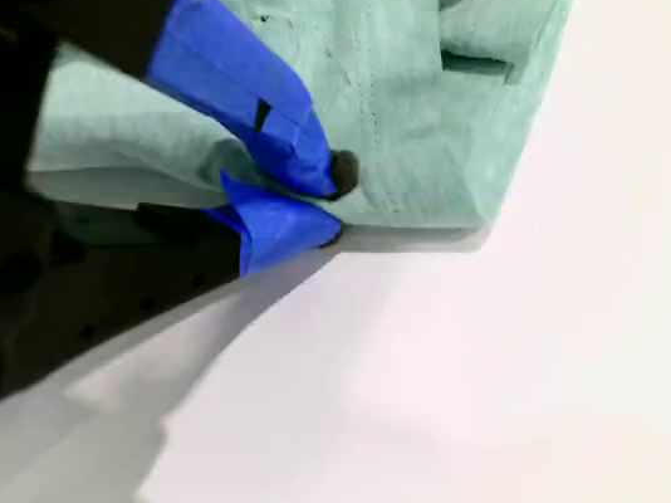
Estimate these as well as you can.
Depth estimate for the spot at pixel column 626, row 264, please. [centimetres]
15.3 centimetres.

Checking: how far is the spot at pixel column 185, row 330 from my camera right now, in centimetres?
15.7 centimetres.

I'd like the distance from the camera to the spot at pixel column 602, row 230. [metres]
0.158 metres.

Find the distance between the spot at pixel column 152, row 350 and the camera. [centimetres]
15.6 centimetres.

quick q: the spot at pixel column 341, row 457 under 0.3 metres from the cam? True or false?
True.

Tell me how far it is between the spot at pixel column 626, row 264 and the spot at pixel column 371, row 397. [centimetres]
8.5 centimetres.

